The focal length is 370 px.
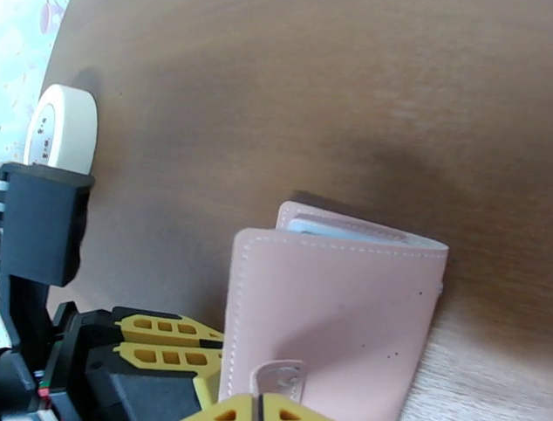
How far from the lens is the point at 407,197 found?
0.14 metres

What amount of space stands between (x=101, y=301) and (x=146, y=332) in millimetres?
135

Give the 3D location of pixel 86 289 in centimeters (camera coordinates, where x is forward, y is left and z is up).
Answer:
(28.0, 16.3, -6.8)

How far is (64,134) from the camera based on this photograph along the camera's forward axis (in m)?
0.26

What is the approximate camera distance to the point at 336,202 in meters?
0.16

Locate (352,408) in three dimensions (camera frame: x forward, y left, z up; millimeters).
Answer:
(118, -28, -72)

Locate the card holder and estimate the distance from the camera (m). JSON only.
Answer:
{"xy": [337, 309], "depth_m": 0.108}

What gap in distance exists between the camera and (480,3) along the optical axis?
0.12m

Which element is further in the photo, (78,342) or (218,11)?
(218,11)

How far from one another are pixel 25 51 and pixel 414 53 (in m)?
0.53

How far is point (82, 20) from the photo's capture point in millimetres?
340

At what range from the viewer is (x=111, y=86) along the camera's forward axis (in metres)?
0.28

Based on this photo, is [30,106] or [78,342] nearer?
[78,342]

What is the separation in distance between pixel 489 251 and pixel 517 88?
0.217 feet

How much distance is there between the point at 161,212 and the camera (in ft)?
0.74

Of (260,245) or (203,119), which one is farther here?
(203,119)

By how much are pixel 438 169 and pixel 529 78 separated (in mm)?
58

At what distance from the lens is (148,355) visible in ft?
0.47
